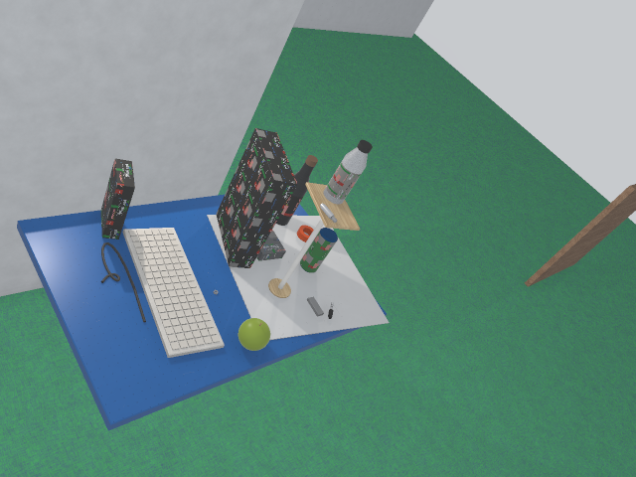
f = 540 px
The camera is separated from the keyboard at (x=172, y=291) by four feet.
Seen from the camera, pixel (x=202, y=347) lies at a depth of four feet.
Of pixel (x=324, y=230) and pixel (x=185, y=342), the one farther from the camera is pixel (x=324, y=230).
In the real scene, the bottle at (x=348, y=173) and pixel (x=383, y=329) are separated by five feet, point to point.
